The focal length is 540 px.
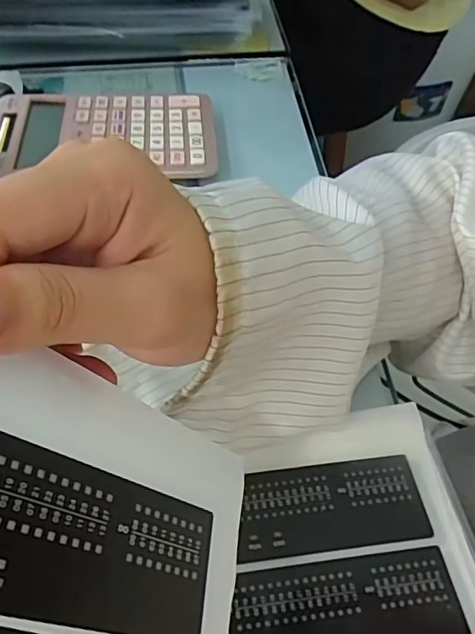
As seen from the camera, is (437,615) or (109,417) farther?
(437,615)

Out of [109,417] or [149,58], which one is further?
[149,58]

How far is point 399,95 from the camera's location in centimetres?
97.9

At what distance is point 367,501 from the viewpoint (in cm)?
23.6

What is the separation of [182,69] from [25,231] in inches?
17.60

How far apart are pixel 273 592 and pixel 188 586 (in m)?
0.073

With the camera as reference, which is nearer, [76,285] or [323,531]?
[76,285]

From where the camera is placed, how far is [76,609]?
12.5 centimetres

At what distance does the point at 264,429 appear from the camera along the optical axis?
225 mm

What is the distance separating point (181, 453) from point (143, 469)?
0.055 feet

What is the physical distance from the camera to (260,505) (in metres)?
0.232

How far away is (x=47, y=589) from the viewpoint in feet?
0.397

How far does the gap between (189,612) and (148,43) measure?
1.668 feet

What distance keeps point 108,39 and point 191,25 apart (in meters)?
0.083

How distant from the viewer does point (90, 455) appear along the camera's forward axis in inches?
5.50

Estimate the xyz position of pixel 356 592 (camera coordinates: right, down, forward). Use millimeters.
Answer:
(46, 107, 214)

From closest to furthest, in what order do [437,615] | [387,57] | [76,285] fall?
[76,285] < [437,615] < [387,57]

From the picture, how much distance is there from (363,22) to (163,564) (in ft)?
3.357

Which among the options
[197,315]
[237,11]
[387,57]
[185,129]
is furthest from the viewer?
[387,57]

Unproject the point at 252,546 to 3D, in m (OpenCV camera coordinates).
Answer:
(0.006, 0.094, 0.222)

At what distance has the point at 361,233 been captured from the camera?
21.7cm

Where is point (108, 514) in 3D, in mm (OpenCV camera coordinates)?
(-34, 51, 139)

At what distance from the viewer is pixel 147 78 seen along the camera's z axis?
20.21 inches
